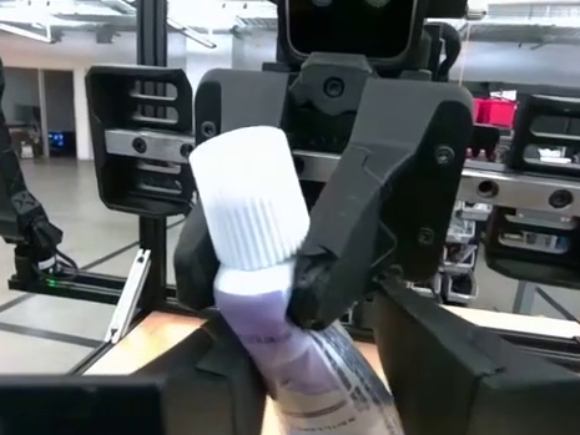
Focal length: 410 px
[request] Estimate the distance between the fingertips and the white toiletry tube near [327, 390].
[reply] 4cm
